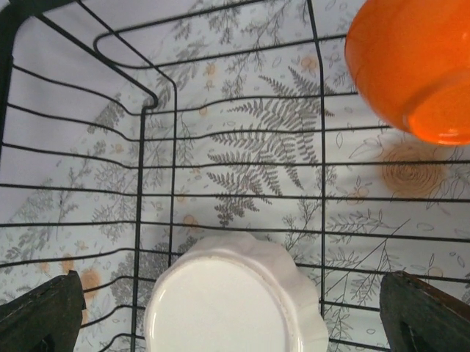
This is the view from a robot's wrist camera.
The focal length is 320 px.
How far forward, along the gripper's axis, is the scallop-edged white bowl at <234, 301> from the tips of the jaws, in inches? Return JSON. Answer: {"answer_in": 3.4}
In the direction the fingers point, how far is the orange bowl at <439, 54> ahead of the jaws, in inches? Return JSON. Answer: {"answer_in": 3.3}
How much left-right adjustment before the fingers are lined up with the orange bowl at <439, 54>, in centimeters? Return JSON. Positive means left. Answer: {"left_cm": -9.6}
